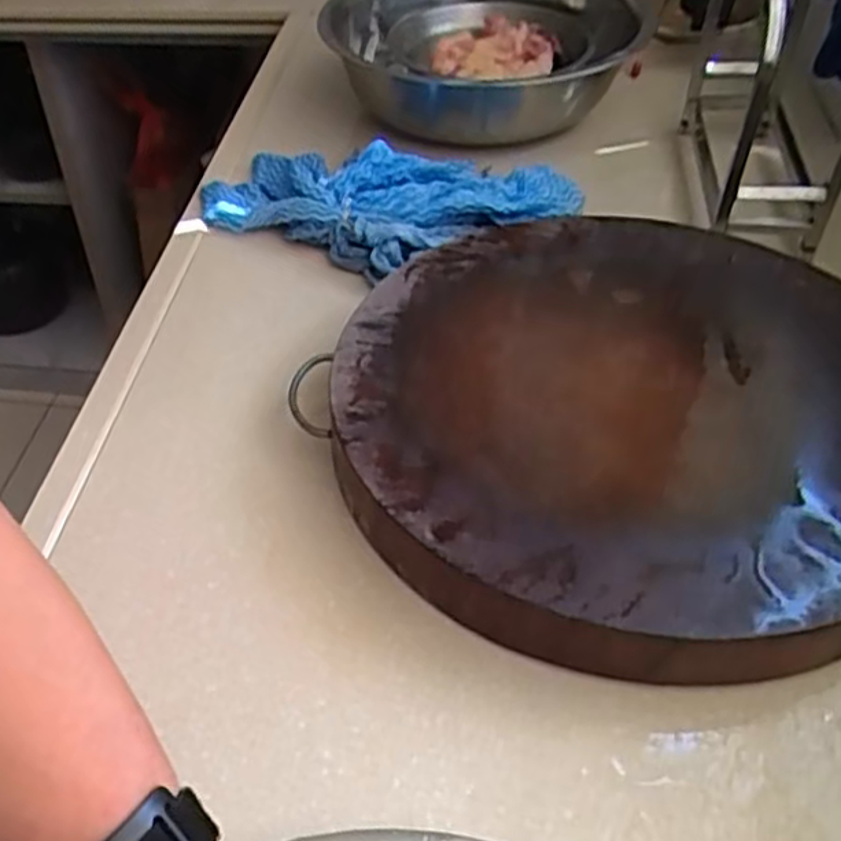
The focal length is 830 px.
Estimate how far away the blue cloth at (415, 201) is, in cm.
71.6
